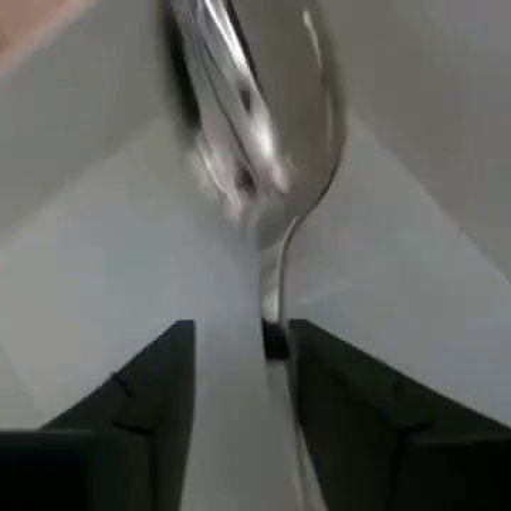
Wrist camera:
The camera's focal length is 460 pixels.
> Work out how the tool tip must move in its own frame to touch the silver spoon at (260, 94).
0.5 cm to the right, 5.4 cm up and 2.3 cm forward in the gripper frame.
